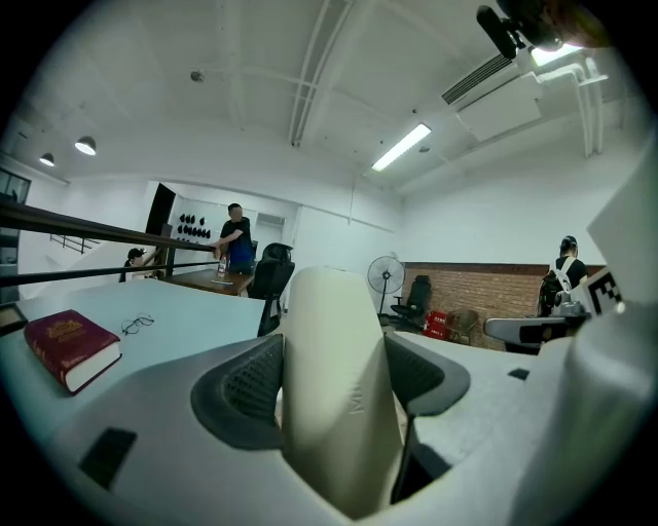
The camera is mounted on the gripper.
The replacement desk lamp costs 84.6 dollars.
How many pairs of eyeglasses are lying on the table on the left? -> One pair
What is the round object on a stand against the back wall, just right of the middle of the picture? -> A standing fan
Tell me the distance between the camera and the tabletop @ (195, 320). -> The camera is 0.42 metres from the tabletop @ (195, 320).
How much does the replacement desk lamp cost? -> 84.6 dollars
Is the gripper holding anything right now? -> No, nothing
